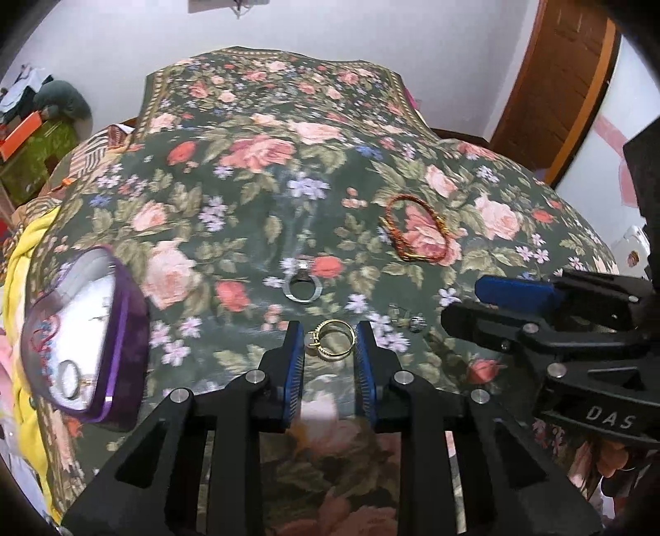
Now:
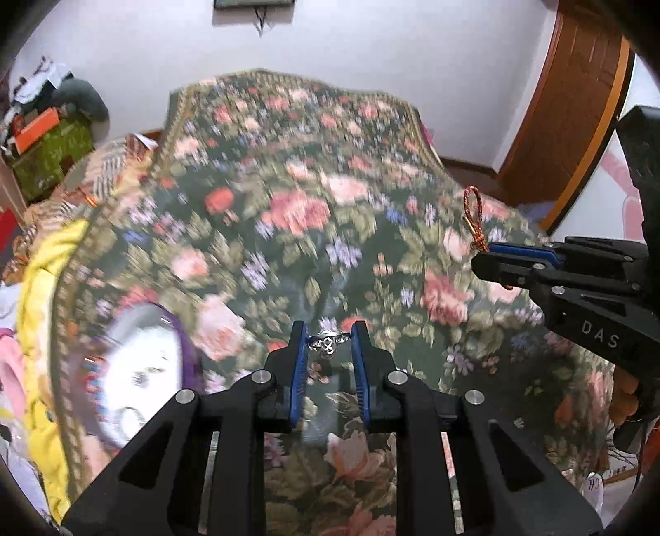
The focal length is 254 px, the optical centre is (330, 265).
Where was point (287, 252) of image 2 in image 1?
[245, 191]
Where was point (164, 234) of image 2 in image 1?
[128, 193]
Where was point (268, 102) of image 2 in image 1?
[245, 75]
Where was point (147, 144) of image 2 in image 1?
[127, 131]
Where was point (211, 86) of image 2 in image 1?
[187, 66]
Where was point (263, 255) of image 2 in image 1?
[222, 198]
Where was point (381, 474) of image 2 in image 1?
[358, 449]
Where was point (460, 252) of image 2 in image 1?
[446, 189]
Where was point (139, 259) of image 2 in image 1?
[102, 220]
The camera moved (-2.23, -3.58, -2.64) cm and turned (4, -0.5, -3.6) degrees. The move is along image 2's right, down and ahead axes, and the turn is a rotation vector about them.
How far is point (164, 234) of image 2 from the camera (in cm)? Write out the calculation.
In image 1: (128, 193)
Lens distortion: too large to triangulate
Depth ≈ 20.6 cm
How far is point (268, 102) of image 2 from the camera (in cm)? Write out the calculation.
In image 1: (245, 75)
Lens distortion: too large to triangulate
Depth ≈ 55.1 cm
